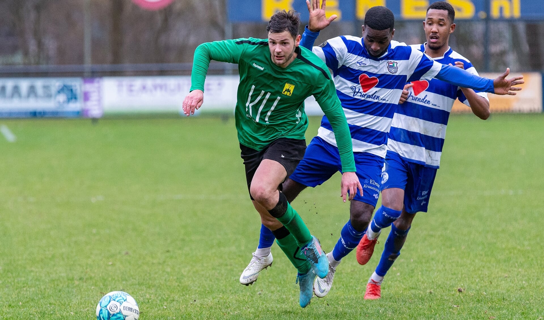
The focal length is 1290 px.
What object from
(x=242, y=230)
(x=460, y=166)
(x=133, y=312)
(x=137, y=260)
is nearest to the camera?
(x=133, y=312)

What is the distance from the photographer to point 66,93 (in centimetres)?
4309

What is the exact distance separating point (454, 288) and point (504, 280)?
572 millimetres

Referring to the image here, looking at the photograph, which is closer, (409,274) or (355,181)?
(355,181)

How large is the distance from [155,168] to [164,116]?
17107mm

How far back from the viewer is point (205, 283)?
465 inches

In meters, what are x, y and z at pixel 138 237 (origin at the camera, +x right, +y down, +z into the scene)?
(-1.62, 0.94, 15.69)

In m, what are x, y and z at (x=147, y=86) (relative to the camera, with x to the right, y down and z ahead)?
(-4.16, -2.47, 43.03)

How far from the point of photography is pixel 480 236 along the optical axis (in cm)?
1510

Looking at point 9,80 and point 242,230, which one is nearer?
point 242,230

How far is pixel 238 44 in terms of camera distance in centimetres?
953

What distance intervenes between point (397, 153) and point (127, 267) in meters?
3.24

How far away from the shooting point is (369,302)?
10.6 metres

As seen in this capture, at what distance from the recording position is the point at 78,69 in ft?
152

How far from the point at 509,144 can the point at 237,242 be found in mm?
17787

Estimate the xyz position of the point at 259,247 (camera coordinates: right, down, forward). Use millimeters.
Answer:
(-105, 749, 11070)

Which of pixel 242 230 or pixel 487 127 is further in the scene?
pixel 487 127

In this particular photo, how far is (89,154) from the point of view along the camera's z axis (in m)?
30.2

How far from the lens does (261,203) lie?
31.0 ft

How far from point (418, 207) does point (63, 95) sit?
33021 mm

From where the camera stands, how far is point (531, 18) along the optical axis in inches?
1805

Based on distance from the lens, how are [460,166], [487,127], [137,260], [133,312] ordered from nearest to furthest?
[133,312] → [137,260] → [460,166] → [487,127]

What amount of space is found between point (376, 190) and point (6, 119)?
114 feet
